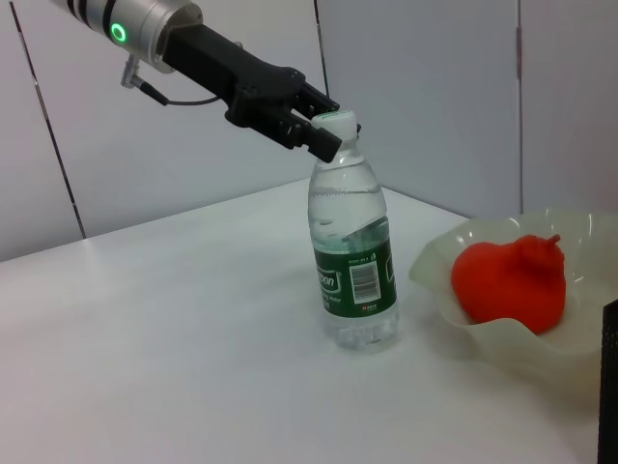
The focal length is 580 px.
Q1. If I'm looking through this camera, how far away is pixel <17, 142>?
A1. About 30.1 inches

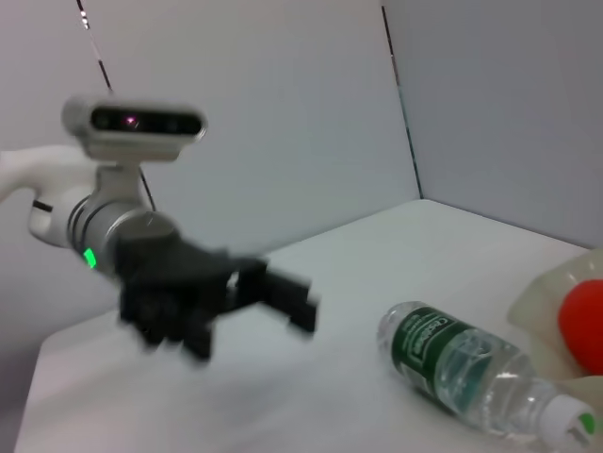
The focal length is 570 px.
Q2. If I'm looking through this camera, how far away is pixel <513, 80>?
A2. About 24.9 inches

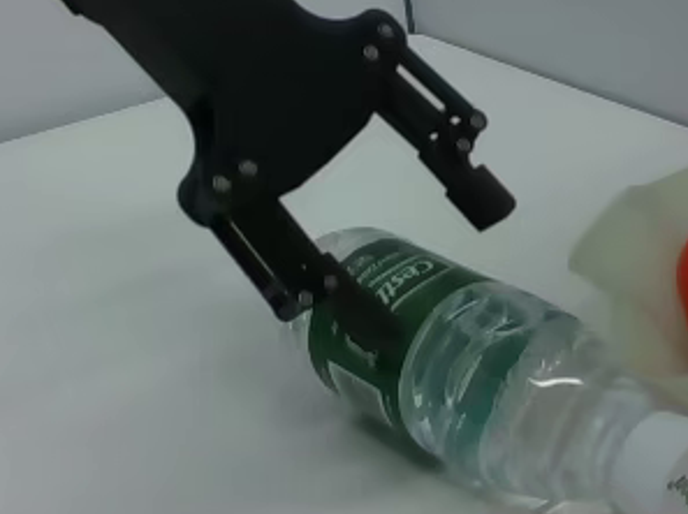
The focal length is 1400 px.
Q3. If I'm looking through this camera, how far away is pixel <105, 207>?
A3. About 28.7 inches

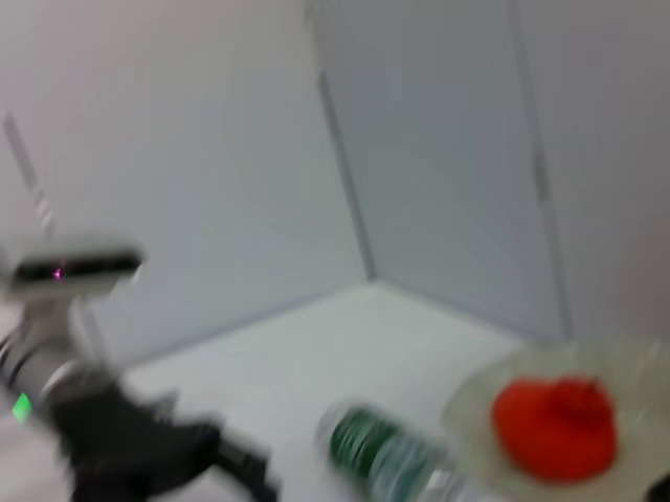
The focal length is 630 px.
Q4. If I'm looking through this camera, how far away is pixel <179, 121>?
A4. About 32.3 inches

